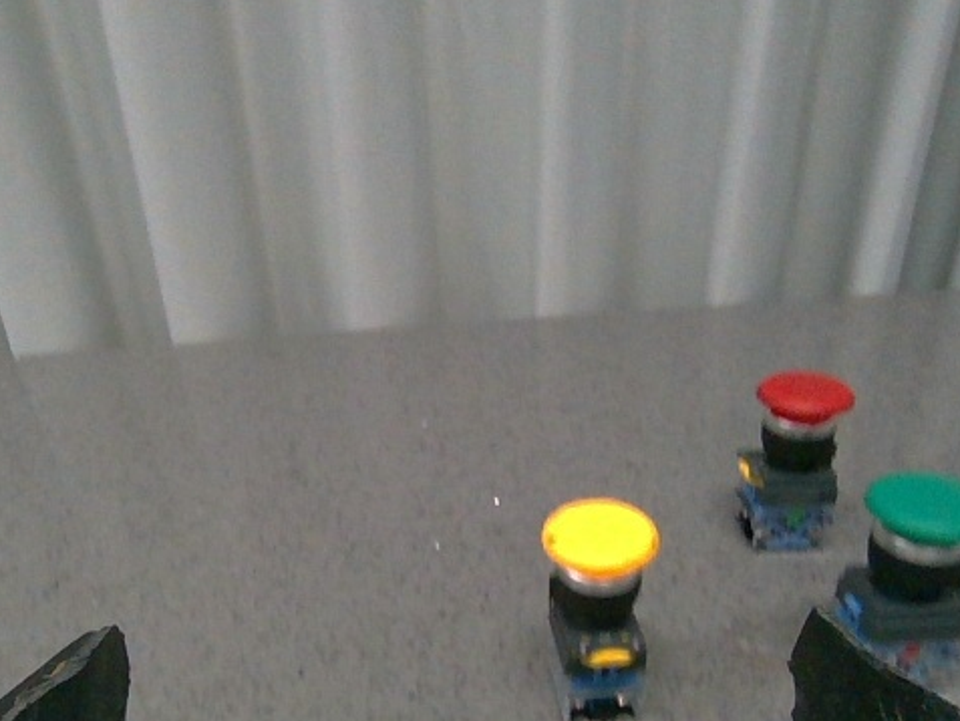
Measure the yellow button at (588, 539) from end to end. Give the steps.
Physical size ≈ 3.8 cm
Endpoints: (542, 539), (659, 539)
Size in pixels = 659 - 542 = 117 px
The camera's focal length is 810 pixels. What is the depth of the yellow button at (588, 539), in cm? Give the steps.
Depth = focal length × physical size / size in pixels = 810 × 3.8 / 117 = 26.3 cm
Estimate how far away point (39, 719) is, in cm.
7.8
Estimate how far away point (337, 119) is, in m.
0.611
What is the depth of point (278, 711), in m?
0.315
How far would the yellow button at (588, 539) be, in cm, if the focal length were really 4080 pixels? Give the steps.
Depth = focal length × physical size / size in pixels = 4080 × 3.8 / 117 = 132.5 cm
